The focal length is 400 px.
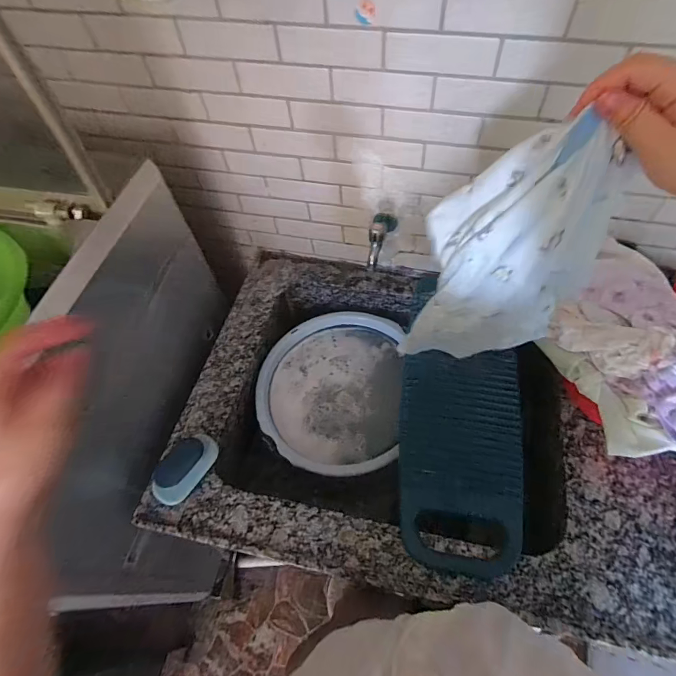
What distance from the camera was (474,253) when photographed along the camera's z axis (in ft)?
1.136

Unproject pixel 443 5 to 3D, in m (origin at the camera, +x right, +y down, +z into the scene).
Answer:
(0.129, -0.405, 0.474)

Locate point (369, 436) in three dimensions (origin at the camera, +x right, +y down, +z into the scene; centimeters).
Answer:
(6.5, 19.9, 81.2)

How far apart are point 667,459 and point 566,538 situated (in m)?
0.230

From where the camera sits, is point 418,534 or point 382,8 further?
point 418,534

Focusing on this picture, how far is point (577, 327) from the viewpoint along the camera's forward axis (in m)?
0.592

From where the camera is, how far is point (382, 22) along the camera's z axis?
504 millimetres

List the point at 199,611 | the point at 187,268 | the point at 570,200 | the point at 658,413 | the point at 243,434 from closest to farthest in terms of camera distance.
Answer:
the point at 570,200
the point at 658,413
the point at 187,268
the point at 243,434
the point at 199,611

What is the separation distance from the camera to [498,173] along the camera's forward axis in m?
0.322

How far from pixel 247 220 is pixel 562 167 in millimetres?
734

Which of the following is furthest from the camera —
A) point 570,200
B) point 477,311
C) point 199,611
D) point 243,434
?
point 199,611

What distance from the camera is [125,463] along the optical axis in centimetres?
69.0

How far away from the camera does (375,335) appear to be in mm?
918

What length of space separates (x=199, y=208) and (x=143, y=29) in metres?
0.322

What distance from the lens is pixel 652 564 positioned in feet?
1.880

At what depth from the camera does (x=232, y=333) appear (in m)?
0.840

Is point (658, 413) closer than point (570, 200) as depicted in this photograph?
No

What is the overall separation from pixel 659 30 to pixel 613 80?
360mm

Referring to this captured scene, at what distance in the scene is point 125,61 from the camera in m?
0.655

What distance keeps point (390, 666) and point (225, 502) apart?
398 millimetres

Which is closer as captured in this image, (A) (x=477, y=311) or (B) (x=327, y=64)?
(A) (x=477, y=311)

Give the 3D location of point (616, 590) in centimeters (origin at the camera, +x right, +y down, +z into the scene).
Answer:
(39.8, 36.0, 56.1)

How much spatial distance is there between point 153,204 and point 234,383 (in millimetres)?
342
